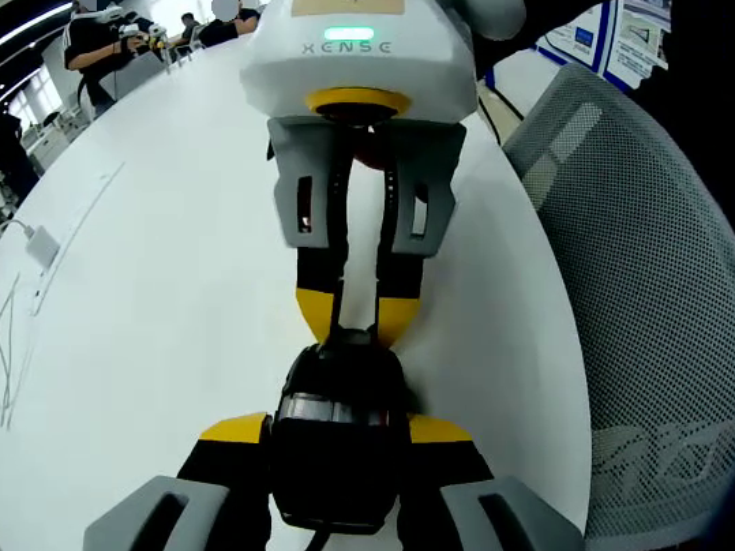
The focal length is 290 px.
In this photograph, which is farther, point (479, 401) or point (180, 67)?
point (180, 67)

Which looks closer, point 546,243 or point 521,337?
point 521,337

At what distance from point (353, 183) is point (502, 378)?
21.0 centimetres

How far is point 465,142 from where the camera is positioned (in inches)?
12.19

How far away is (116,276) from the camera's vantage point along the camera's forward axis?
209 mm

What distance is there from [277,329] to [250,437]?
112 millimetres

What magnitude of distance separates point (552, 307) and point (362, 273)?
156mm

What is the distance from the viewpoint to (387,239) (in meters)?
0.142

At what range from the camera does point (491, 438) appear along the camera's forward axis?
0.490ft

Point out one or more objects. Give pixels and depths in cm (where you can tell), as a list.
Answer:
- case (333,450): 7.3 cm
- grey mesh chair (652,360)

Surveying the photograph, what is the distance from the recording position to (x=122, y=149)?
0.374 m

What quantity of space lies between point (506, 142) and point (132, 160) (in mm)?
566

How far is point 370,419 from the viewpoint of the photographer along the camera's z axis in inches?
3.04

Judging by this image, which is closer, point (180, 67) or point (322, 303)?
point (322, 303)

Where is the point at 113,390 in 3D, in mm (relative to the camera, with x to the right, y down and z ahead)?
(-199, 91, 148)

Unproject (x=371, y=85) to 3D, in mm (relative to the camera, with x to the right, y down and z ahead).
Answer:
(2, -45, 58)

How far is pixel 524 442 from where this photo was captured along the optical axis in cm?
14.6

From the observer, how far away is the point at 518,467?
13.7cm
